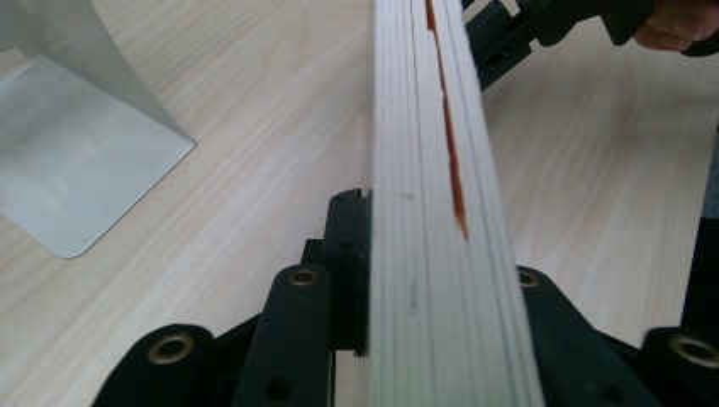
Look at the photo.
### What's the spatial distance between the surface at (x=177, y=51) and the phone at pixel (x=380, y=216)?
This photo doesn't show any phone.

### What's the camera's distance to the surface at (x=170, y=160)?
20.0 cm

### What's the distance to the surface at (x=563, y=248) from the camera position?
18.1 cm

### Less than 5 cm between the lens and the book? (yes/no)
No

